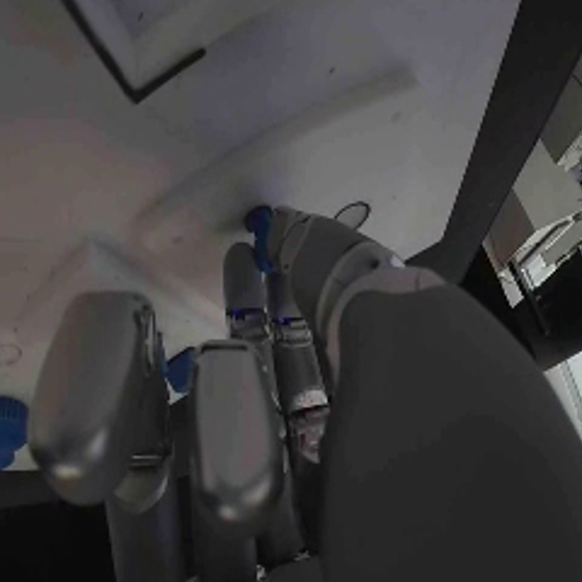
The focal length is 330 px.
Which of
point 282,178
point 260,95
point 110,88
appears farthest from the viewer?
point 282,178

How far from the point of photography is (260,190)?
12.4 centimetres

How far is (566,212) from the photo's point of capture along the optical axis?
3.811ft

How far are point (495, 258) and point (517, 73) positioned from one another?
1500 millimetres

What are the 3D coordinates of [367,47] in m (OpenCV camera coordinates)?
(0.022, -0.065, 0.097)

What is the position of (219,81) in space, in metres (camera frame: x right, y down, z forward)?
(-0.022, -0.049, 0.091)

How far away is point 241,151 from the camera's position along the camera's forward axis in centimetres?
11.1

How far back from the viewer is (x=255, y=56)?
0.089 m

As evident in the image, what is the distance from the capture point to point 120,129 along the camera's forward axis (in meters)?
0.087

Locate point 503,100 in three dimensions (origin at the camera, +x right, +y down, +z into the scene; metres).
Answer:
(0.109, -0.089, 0.144)

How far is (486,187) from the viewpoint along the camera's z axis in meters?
0.223

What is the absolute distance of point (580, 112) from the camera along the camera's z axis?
676mm

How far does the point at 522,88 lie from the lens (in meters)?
0.140

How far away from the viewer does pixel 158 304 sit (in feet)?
0.497

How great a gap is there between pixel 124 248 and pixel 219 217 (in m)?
0.038

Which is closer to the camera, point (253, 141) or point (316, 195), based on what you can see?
point (253, 141)

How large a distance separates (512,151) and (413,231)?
89mm

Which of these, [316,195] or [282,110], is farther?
[316,195]

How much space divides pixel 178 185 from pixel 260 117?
0.111 ft

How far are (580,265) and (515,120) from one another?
158.7cm

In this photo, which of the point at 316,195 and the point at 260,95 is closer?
the point at 260,95

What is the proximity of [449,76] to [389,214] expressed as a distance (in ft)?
0.248

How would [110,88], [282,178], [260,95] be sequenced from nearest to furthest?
[110,88] → [260,95] → [282,178]
